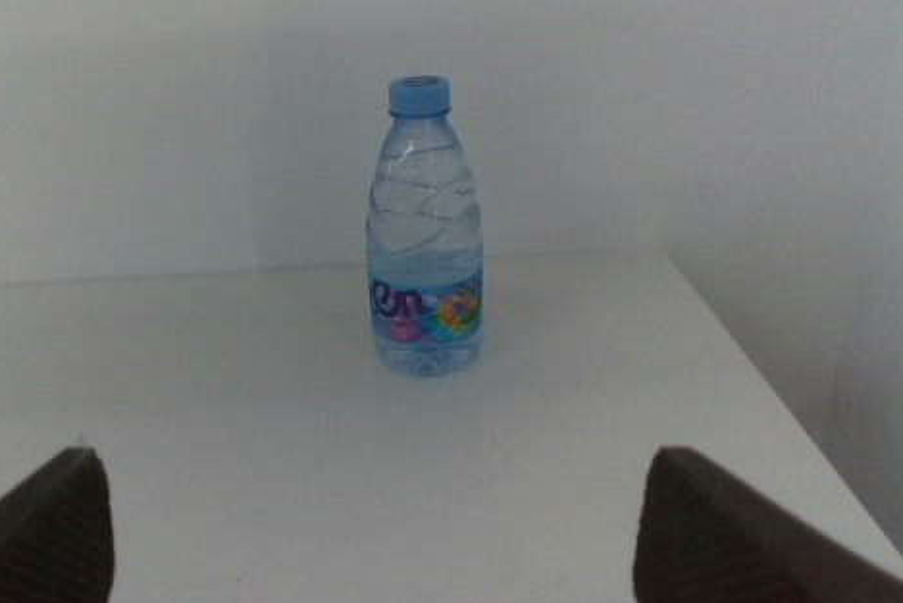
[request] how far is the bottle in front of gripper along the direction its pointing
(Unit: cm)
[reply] Approximately 34.5 cm
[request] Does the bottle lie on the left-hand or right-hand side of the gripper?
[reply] Right
